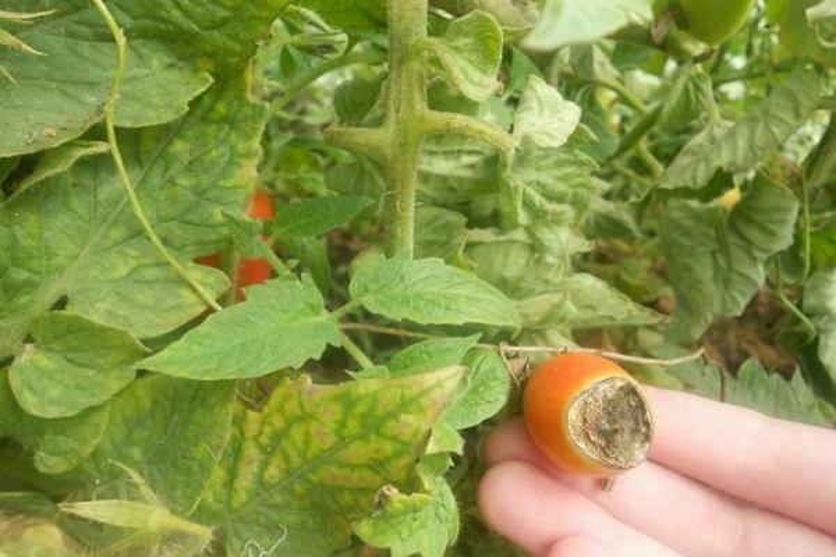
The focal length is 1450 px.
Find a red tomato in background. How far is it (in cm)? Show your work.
Location: (244, 263)
Endpoints: (236, 301), (264, 191)
Size in the image = sqrt((264 - 236)**2 + (301 - 191)**2) = 114 px
True size ~ 3.5 cm
Distance = focal length * true size / size in the image = 1450 * 3.5 / 114 = 44.5 cm
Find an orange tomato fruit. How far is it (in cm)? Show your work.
Location: (587, 415)
Endpoints: (532, 373), (644, 458)
Size in the image = sqrt((644 - 532)**2 + (458 - 373)**2) = 141 px
True size ~ 4.0 cm
Distance = focal length * true size / size in the image = 1450 * 4.0 / 141 = 41.1 cm
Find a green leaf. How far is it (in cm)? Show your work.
Location: (254, 334)
Endpoints: (138, 366), (325, 311)
Size in the image = sqrt((325 - 138)**2 + (366 - 311)**2) = 195 px
True size ~ 4.7 cm
Distance = focal length * true size / size in the image = 1450 * 4.7 / 195 = 34.9 cm
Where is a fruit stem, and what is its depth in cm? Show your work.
Location: (532, 350)
Endpoints: (340, 325), (697, 358)
Size in the image = sqrt((697 - 340)**2 + (358 - 325)**2) = 359 px
True size ~ 10.3 cm
Distance = focal length * true size / size in the image = 1450 * 10.3 / 359 = 41.6 cm
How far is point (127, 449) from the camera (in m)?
0.376
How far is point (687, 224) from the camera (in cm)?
51.0
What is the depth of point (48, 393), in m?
0.366
